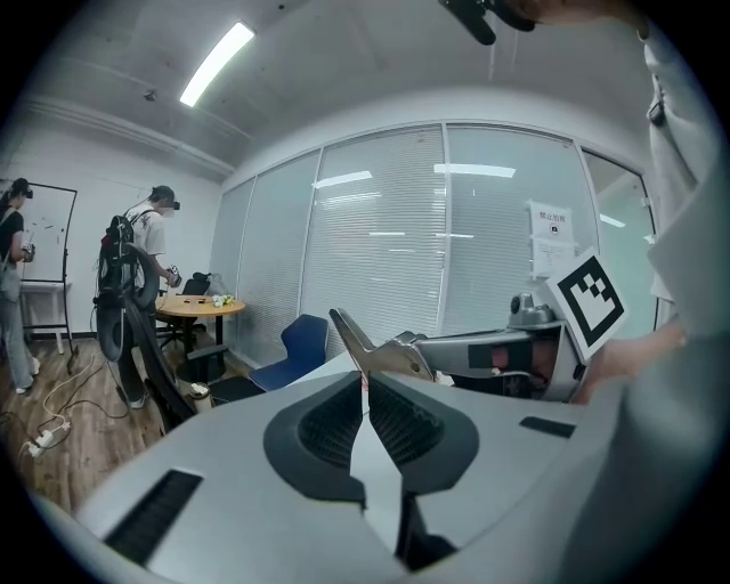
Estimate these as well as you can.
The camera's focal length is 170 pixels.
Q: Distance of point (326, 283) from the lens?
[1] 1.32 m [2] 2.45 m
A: [1] 1.32 m
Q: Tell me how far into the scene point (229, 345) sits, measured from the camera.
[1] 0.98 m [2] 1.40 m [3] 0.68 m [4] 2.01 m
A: [4] 2.01 m
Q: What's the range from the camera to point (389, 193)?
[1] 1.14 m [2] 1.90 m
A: [1] 1.14 m
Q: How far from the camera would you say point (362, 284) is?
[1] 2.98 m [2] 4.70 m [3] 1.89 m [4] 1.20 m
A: [4] 1.20 m
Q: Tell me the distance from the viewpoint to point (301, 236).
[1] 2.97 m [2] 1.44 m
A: [2] 1.44 m
